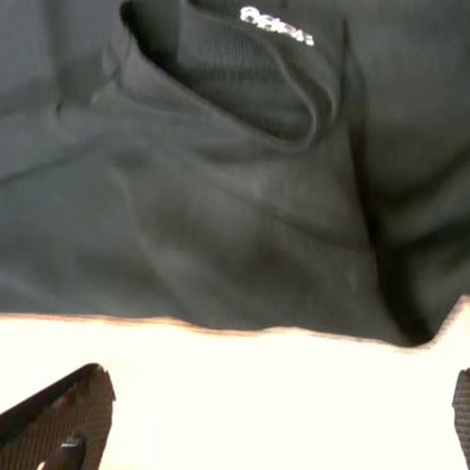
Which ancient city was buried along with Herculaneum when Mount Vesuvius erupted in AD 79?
Pompeii
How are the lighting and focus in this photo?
The photo is somewhat blurry, and the bright surface at the bottom is overexposed.
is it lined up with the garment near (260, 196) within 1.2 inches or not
Yes
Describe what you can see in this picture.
A dark piece of clothing with an open, ribbed collar or cuff and a small white logo lies on a bright white surface, with parts of a dark gripper at the lower edges.
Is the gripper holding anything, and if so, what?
Nothing, it looks empty
